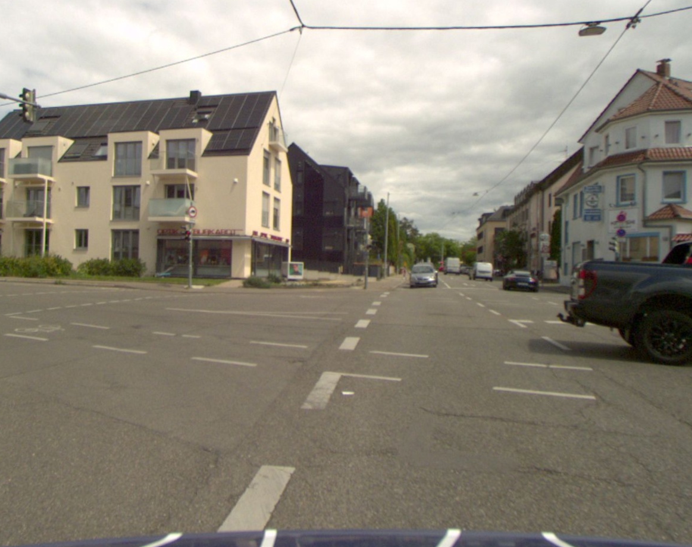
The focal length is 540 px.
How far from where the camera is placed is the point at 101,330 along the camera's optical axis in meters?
10.5

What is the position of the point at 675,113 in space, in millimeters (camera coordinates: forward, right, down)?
(32305, 17458, -8789)

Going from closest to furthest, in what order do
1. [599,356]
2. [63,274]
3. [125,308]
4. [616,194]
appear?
1. [599,356]
2. [125,308]
3. [63,274]
4. [616,194]

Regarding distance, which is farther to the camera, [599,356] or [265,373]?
[599,356]

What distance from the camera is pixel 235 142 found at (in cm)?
3202

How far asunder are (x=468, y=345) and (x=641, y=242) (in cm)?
2661

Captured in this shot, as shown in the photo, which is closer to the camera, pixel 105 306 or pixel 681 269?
pixel 681 269

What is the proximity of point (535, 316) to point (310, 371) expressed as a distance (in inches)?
138

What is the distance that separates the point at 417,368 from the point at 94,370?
4.58m

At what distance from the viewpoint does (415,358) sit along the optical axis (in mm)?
8855

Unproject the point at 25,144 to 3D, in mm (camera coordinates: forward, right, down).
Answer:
(33133, -21570, -8589)

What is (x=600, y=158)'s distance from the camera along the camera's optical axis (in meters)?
38.7

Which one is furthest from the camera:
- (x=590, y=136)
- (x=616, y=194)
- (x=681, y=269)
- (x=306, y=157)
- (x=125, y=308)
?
(x=306, y=157)

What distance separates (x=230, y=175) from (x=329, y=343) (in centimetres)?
2335

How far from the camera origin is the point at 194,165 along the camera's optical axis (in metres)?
31.6

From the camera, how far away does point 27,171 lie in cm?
3166

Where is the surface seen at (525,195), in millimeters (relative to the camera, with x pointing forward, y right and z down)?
(77153, 23188, -10634)

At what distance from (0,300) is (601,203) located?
109 feet

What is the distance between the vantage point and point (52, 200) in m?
37.6

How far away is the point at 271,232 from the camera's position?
36.0 metres

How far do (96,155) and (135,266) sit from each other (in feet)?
28.2

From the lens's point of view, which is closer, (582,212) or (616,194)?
(616,194)

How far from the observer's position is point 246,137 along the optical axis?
3243cm
